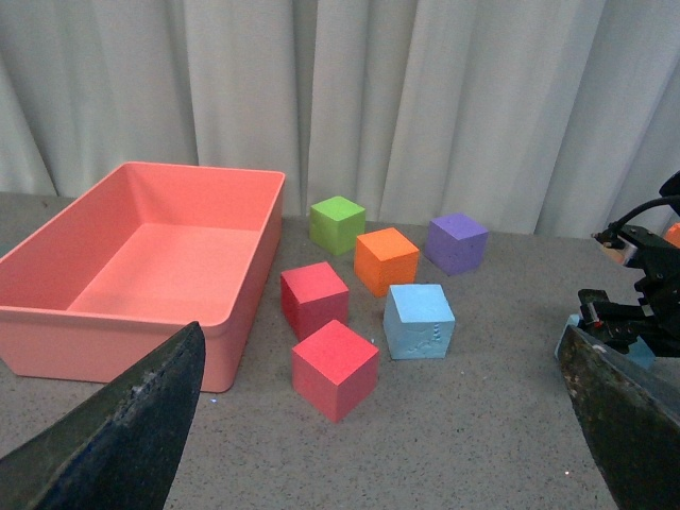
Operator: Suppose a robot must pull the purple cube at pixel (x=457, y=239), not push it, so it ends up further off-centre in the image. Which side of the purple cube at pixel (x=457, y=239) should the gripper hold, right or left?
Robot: Right.
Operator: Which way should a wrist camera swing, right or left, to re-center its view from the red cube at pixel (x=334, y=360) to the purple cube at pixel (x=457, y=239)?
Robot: Right.
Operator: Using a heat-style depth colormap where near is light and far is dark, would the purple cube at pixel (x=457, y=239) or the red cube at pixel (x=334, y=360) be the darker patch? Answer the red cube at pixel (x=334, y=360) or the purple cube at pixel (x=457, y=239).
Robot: The purple cube.
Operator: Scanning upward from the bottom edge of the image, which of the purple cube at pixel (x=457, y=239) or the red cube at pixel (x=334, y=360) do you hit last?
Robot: The purple cube.
